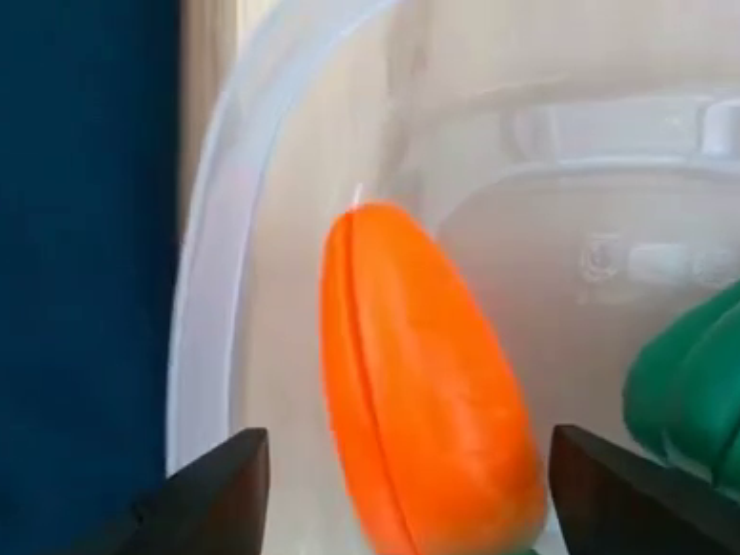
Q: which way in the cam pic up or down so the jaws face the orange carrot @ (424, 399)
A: Up.
